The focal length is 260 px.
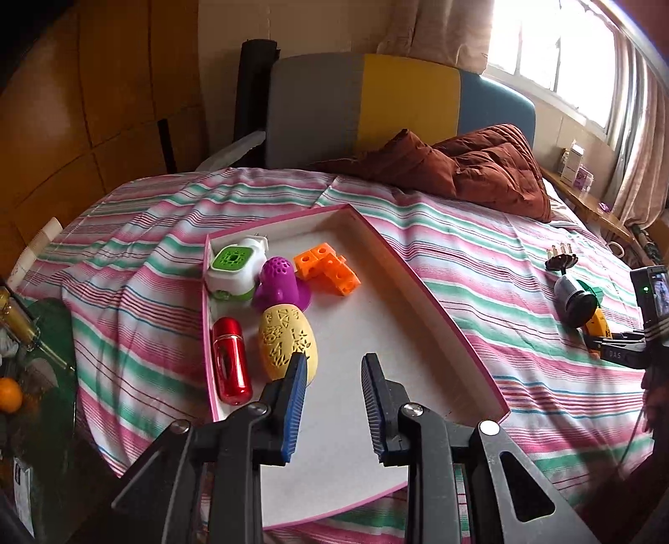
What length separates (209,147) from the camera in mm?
1164

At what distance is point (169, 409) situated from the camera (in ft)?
0.53

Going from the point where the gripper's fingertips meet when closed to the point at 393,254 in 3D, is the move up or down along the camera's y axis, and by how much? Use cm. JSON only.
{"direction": "up", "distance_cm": 7.3}

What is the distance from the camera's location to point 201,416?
6.36 inches

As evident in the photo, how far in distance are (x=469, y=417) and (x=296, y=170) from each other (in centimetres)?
49.8

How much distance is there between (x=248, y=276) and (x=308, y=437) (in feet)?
0.46

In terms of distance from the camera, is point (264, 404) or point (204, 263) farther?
point (204, 263)

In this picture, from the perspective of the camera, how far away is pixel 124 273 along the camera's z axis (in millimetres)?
277

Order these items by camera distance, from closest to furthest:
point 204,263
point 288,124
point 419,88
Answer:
point 204,263
point 419,88
point 288,124

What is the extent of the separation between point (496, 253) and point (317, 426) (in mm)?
336

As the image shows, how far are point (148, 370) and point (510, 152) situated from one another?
80.0 cm

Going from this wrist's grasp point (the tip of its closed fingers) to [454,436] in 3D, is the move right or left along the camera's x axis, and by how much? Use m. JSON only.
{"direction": "right", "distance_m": 0.039}

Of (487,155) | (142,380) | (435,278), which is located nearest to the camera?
(142,380)

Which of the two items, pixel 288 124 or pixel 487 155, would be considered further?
pixel 288 124

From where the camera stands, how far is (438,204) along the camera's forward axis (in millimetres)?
403

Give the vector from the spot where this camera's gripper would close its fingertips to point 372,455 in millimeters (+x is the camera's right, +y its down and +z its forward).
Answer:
(28, 76, 17)

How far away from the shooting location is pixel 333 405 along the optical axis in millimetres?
174

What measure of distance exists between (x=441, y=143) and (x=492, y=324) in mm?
636

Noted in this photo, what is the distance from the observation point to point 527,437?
14.3cm

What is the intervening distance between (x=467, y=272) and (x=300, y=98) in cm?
92.3

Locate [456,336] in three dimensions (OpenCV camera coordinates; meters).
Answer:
(0.099, 0.035, 0.186)

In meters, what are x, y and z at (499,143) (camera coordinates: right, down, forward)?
(0.450, -0.401, 0.496)

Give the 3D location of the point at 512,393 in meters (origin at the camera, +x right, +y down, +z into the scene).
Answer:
(0.157, 0.088, 0.171)

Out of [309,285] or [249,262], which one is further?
[309,285]

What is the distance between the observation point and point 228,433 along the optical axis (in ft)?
0.21

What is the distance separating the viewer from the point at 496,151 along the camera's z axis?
473 millimetres

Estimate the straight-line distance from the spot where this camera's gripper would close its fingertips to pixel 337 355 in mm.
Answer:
75
